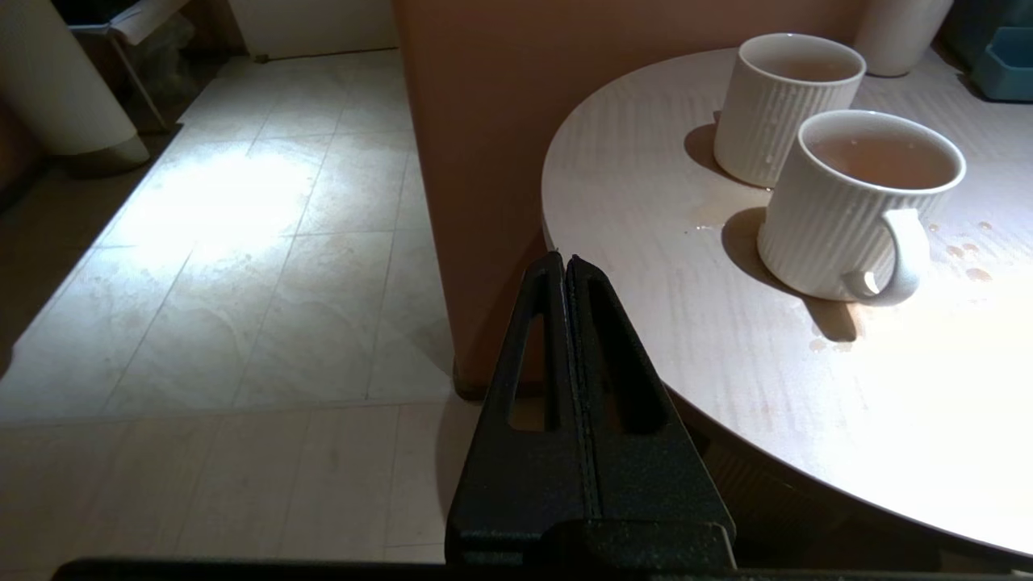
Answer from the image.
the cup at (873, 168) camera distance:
35.1 cm
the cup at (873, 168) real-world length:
12.5 cm
